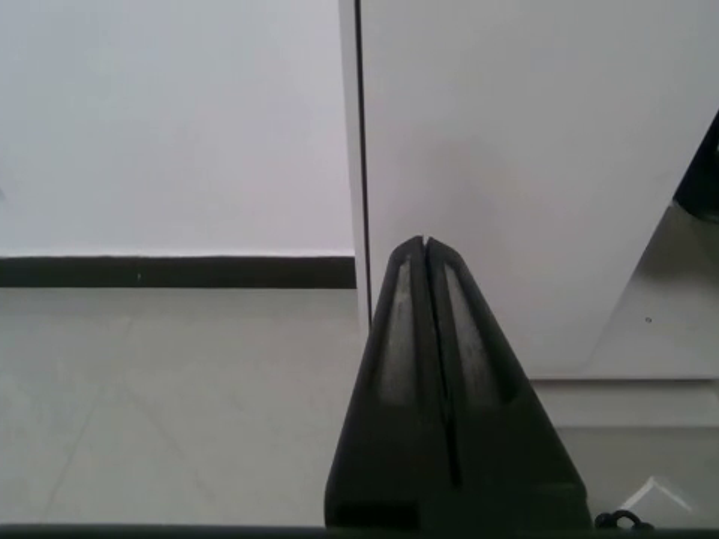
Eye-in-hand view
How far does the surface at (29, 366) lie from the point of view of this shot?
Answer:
670 mm
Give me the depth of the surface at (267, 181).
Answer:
614 mm
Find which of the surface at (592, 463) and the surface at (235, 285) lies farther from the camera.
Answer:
the surface at (235, 285)
